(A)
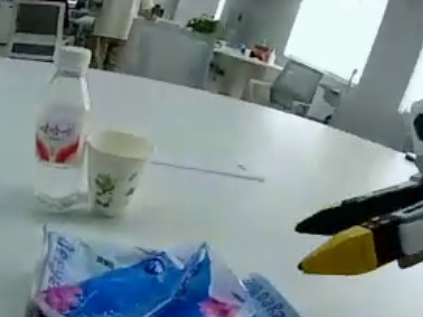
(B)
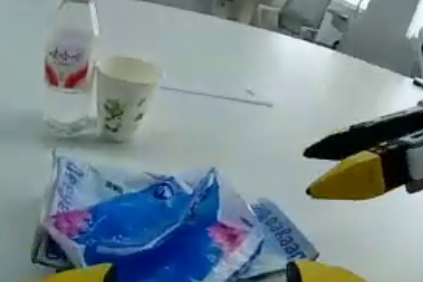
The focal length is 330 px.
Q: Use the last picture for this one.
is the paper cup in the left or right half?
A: left
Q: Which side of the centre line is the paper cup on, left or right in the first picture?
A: left
